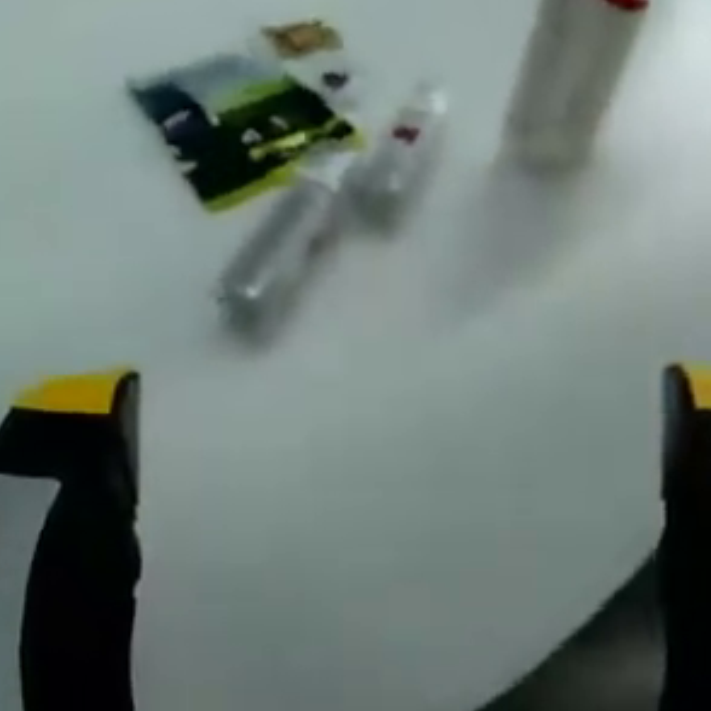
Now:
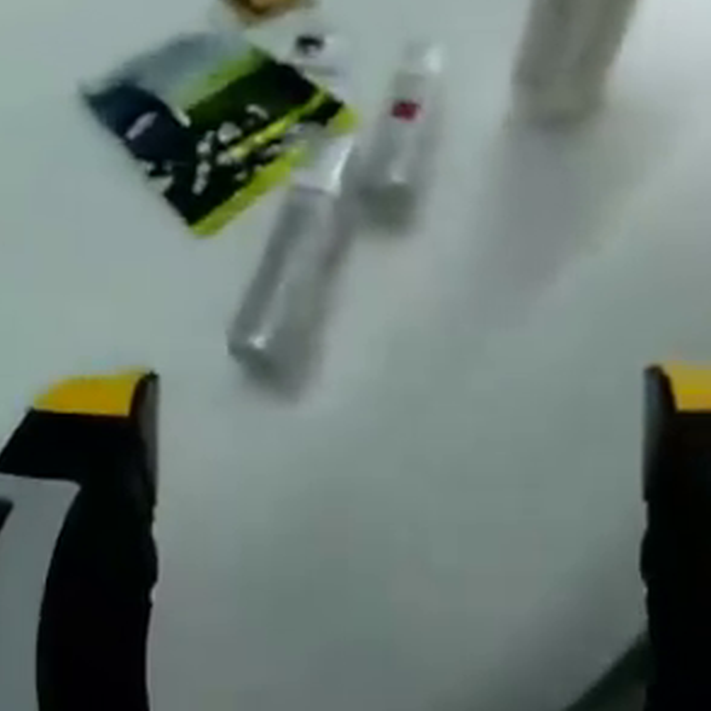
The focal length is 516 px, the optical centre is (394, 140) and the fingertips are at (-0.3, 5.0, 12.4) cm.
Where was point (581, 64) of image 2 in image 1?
[571, 116]
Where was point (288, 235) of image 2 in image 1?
[288, 216]
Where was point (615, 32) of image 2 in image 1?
[604, 92]
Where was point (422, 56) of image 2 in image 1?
[428, 95]
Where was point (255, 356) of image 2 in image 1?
[243, 309]
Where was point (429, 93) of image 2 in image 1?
[431, 125]
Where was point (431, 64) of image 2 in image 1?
[436, 104]
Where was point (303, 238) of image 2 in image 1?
[301, 220]
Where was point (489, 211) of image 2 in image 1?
[471, 228]
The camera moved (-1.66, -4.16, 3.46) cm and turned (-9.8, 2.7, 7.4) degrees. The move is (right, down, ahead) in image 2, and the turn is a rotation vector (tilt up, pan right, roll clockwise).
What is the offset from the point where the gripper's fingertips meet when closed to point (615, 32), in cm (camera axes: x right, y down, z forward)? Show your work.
In image 1: (604, 92)
Lens distortion: noticeable, but triangulation still works here
Without the rotation = (604, 92) rotated by (9.8, -2.7, -7.4) degrees = (569, -23)
Parallax in y = -23 - 32 = -55 px
Pixels from centre = -23 - 140 = -163 px
Depth = (focal length * move down - pixels from centre * move ahead) / parallax = (516 * (-4.16) - (-163) * 3.46) / (-55) = (-2146.56 - (-563.98)) / (-55) = -1582.58 / (-55) = 28.8 cm
Right of the camera: about 13.5 cm
Down from the camera: about -6.6 cm
From the fingertips = (right, down, depth) - fingertips = (13.5, -6.6, 28.8) - (-0.3, 5.0, 12.4) = (13.8, -11.6, 16.4) cm
Between the fingers? no
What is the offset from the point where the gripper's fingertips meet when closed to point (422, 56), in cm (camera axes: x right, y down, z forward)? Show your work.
In image 1: (428, 95)
Lens distortion: small
Without the rotation = (428, 95) rotated by (9.8, -2.7, -7.4) degrees = (392, 2)
Parallax in y = 2 - 56 = -54 px
Pixels from centre = 2 - 140 = -138 px
Depth = (focal length * move down - pixels from centre * move ahead) / parallax = (516 * (-4.16) - (-138) * 3.46) / (-54) = (-2146.56 - (-477.48)) / (-54) = -1669.08 / (-54) = 30.9 cm
Right of the camera = (x - centre x) * depth / focal length = (422 - 394) * 30.9 / 516 = 1.7 cm
Down from the camera = (y - centre y) * depth / focal length = (56 - 140) * 30.9 / 516 = -5.0 cm
From the fingertips = (right, down, depth) - fingertips = (1.7, -5.0, 30.9) - (-0.3, 5.0, 12.4) = (2.0, -10.0, 18.5) cm
Between the fingers? no
